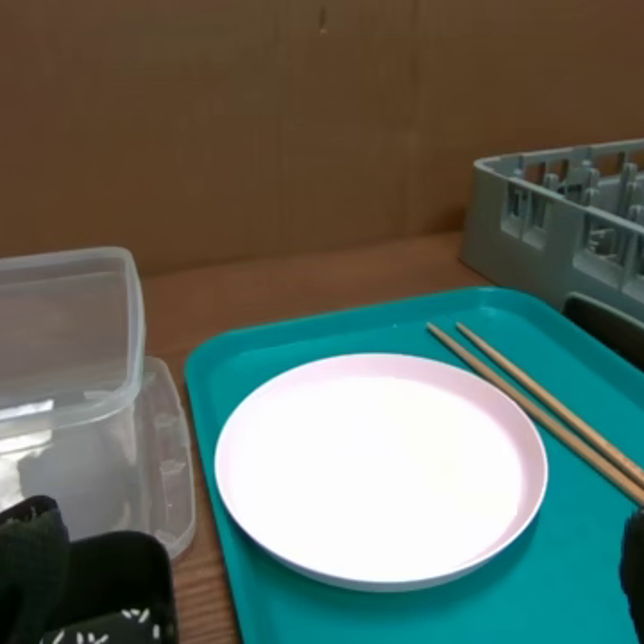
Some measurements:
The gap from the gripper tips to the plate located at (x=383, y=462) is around 257mm.
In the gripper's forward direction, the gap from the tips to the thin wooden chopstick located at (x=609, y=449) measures 212mm.
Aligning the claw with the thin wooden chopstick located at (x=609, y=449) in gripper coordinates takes 159mm to the right and 151mm down.
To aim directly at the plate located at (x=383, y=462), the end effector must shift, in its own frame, down.
